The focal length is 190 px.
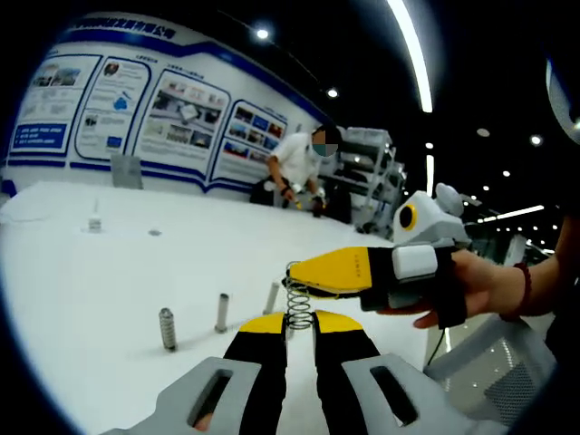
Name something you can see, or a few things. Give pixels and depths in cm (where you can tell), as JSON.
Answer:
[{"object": "white table", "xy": [110, 255]}, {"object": "fitted spring", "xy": [168, 324], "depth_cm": 13.6}]

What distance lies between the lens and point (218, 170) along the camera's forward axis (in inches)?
86.82

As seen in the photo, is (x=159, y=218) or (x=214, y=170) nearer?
(x=159, y=218)

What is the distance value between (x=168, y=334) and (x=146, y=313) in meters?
0.073

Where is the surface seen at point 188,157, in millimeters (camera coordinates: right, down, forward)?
(-1206, -737, 1845)

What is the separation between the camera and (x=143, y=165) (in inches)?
58.55

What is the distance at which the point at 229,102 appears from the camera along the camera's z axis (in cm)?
192.2

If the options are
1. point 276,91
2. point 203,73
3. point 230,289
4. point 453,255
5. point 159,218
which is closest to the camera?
point 453,255

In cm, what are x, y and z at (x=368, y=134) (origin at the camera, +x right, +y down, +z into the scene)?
(98.8, -117.8, 225.5)

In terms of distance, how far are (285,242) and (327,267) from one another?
1.920 feet

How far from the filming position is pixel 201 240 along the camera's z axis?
0.465 meters

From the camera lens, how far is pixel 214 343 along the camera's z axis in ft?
0.596

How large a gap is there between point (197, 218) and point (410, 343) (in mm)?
715

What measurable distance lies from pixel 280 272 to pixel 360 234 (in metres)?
1.151

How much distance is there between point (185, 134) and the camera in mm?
1709

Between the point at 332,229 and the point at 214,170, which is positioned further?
the point at 214,170

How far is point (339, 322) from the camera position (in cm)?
8.7

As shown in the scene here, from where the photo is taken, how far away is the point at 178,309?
210 mm
